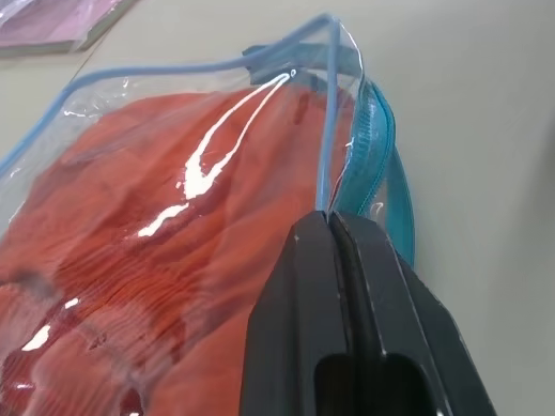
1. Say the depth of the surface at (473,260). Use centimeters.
15.6 centimeters or so.
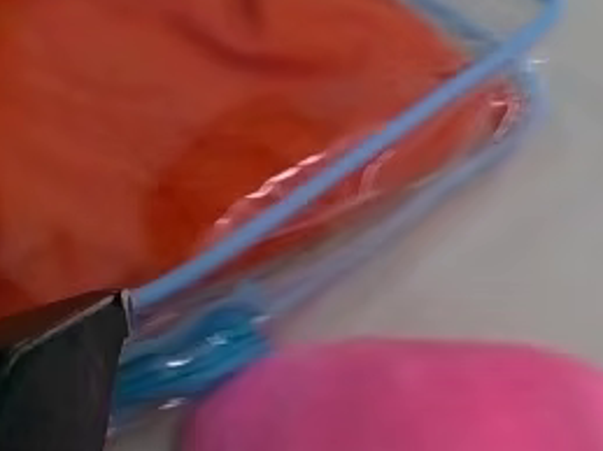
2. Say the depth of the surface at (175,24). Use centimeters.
23.4 centimeters or so.
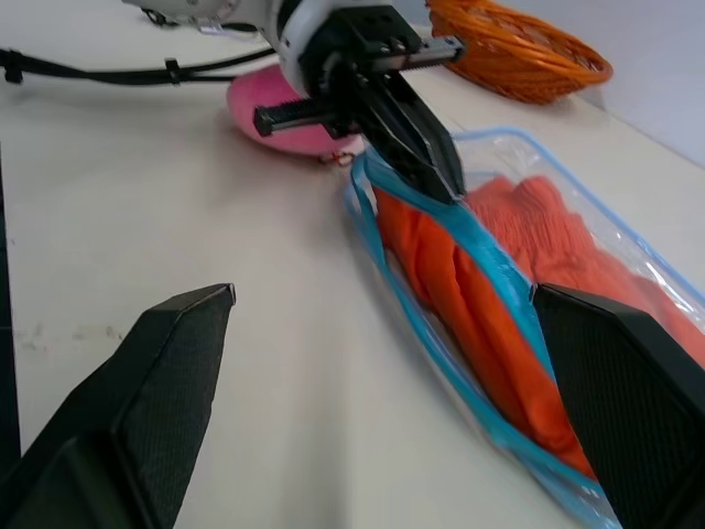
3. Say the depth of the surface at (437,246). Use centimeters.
22.3 centimeters or so.
